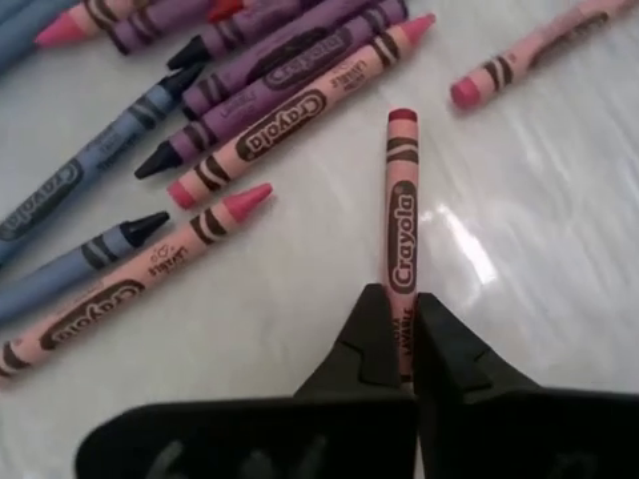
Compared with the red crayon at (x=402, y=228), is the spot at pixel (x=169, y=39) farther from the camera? yep
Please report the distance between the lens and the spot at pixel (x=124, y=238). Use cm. Close to 11.0 cm.
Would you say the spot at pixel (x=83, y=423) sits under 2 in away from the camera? nope
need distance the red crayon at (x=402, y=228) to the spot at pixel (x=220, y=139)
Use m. I'd say 0.054 m.
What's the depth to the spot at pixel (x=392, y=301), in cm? It's about 9.7 cm away.
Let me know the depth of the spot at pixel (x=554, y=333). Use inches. It's about 3.6 in away.
